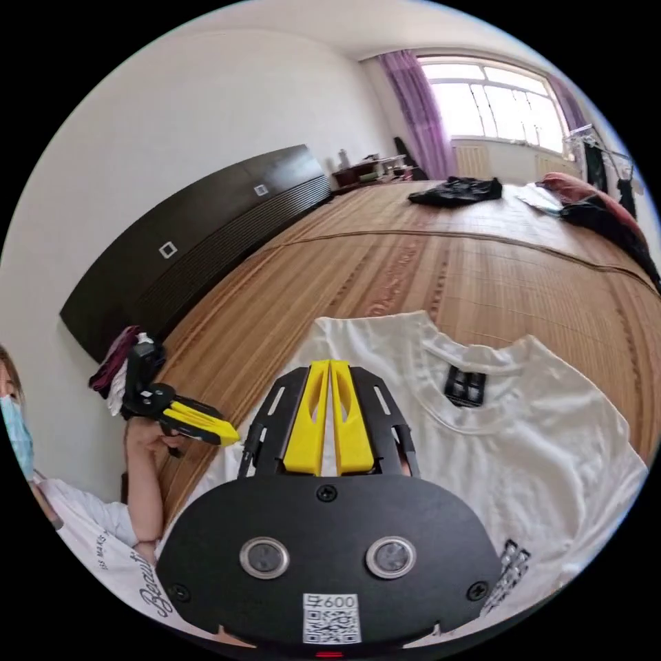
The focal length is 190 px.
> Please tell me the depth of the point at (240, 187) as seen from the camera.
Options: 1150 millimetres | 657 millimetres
1150 millimetres
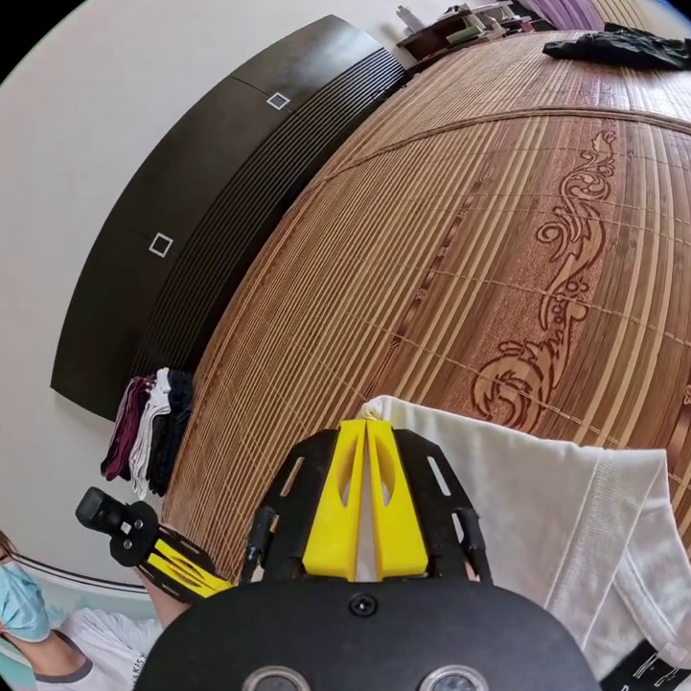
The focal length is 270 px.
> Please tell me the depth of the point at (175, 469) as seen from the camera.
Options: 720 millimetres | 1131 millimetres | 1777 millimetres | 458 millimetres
720 millimetres
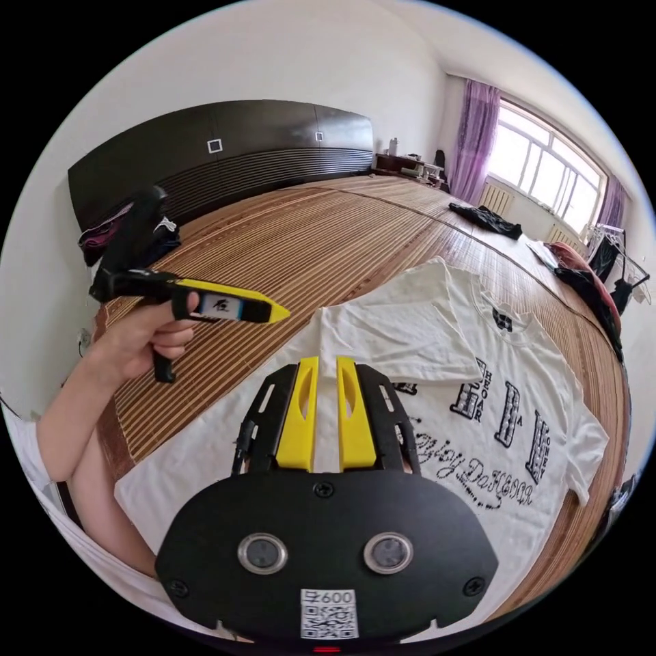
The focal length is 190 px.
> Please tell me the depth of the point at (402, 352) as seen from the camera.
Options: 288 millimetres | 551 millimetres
288 millimetres
